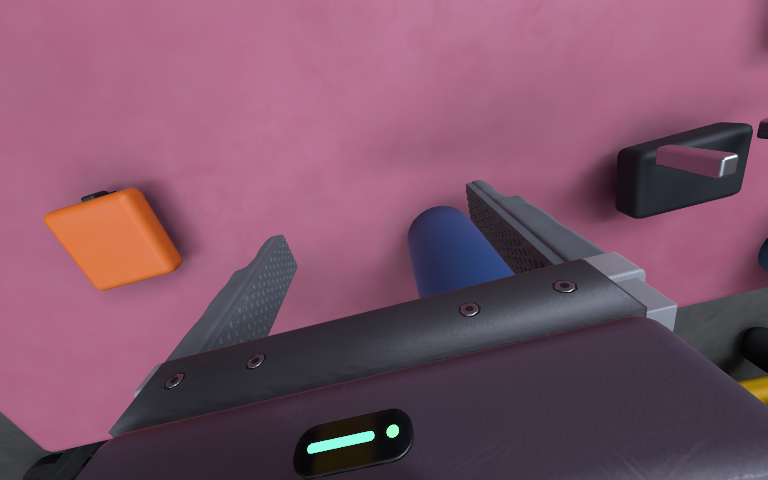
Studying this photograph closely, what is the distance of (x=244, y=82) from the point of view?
28.1cm

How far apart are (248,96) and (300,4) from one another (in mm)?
90

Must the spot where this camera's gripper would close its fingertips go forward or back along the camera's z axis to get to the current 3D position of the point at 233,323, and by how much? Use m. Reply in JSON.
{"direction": "back", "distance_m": 0.071}

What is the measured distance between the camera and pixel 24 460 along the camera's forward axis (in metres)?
1.616

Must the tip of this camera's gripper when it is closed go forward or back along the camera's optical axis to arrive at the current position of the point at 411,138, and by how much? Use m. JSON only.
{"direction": "forward", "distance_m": 0.121}

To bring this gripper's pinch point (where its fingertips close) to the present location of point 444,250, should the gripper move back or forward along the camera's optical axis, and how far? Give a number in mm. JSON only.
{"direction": "forward", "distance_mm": 56}

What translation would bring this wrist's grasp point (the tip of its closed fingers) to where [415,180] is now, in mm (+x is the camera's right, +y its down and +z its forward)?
(37, -55, 138)

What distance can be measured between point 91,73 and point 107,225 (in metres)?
0.136

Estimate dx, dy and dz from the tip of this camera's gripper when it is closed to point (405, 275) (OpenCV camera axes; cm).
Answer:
(3.0, 5.0, 18.4)

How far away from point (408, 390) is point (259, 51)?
31.3 cm

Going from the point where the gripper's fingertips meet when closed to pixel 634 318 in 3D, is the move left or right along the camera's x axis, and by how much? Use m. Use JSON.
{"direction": "right", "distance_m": 0.048}

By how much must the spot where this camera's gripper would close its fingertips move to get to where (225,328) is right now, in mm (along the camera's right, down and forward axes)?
(-53, 40, -75)

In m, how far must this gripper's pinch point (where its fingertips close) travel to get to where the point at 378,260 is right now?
0.177

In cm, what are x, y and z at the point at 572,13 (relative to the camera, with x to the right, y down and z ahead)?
(16.5, -19.8, 26.9)

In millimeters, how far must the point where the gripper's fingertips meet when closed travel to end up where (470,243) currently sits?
90

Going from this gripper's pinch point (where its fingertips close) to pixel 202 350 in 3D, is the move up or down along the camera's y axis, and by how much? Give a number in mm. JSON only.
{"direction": "down", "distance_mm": 44}

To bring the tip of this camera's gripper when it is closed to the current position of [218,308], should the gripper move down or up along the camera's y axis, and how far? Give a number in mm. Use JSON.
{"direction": "down", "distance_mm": 35}

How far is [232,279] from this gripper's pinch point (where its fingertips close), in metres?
0.083

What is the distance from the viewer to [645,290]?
0.073 metres

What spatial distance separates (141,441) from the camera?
59 millimetres
